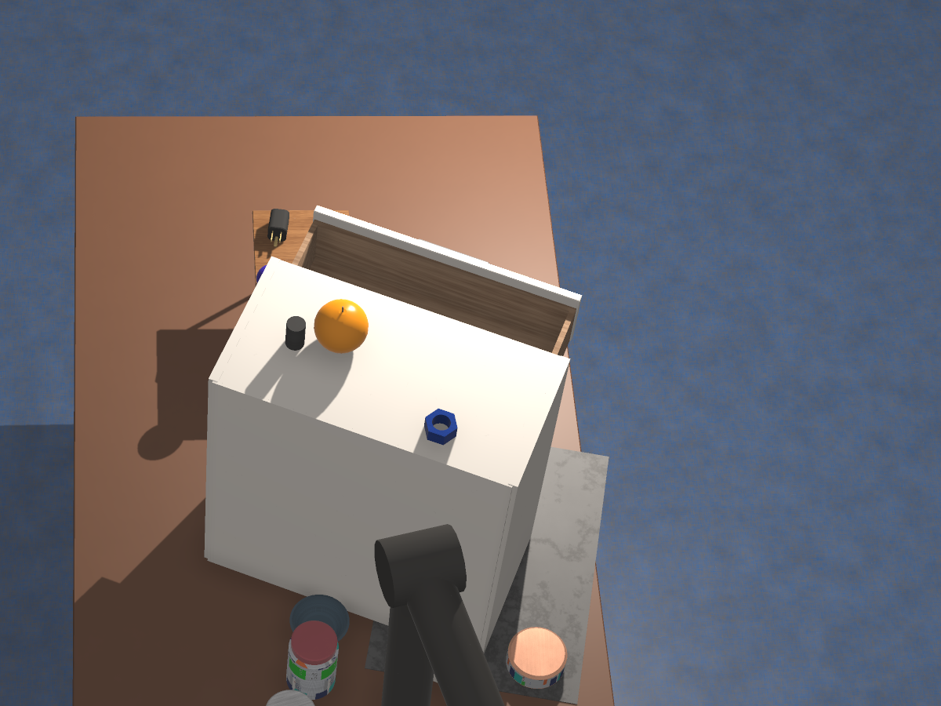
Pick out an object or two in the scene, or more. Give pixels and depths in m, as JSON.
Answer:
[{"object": "nut", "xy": [441, 419], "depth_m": 3.331}, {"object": "plug", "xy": [277, 225], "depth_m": 3.801}]

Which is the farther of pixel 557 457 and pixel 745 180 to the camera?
pixel 745 180

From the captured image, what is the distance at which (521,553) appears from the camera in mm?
3728

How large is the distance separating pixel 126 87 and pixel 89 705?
2104mm

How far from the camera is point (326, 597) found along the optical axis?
3.665 meters

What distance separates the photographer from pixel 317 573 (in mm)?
3631

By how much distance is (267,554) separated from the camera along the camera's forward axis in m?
3.636

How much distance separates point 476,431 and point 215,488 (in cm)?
42.5

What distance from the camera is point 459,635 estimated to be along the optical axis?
9.766 feet

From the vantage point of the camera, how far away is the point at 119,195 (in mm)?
4082

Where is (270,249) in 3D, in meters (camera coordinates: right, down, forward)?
(-0.298, -0.155, 3.816)

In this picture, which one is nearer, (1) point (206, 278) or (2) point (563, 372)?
(2) point (563, 372)

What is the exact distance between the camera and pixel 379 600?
11.908ft

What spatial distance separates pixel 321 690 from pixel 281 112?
205.7 cm

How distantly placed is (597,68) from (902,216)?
72.9cm

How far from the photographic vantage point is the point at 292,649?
3.520m

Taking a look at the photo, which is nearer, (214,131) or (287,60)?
(214,131)

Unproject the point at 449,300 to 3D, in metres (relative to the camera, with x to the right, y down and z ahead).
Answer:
(-0.029, -0.073, 3.580)
